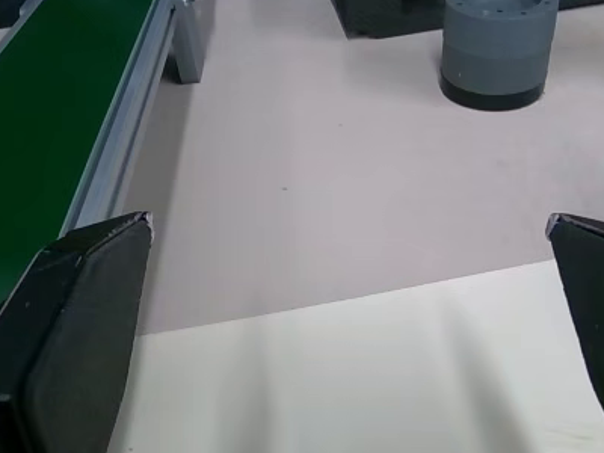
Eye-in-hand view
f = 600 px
- What is the distance between the camera and the surface at column 429, row 435? Answer in a sentence.
- The estimated depth of the surface at column 429, row 435 from the camera is 19.5 cm.
- From where the camera sits, does the surface at column 408, row 346 lie nearer than the surface at column 422, row 112?
- yes
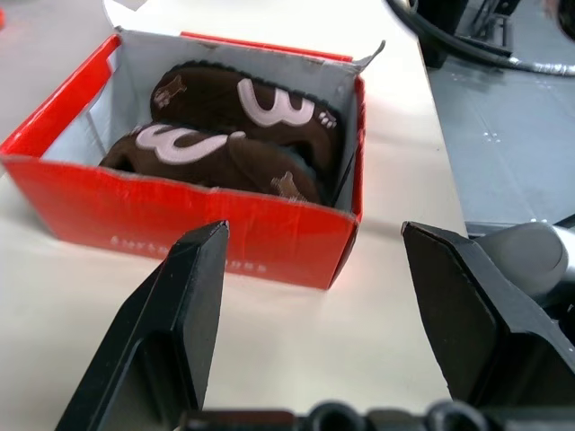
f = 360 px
- What is the distance between the camera and the surface at column 492, row 328? Answer in a sentence.
- The estimated depth of the surface at column 492, row 328 from the camera is 6.2 cm.
- From where the camera sits, does the surface at column 303, row 172 lie nearer than the surface at column 230, row 111?
- yes
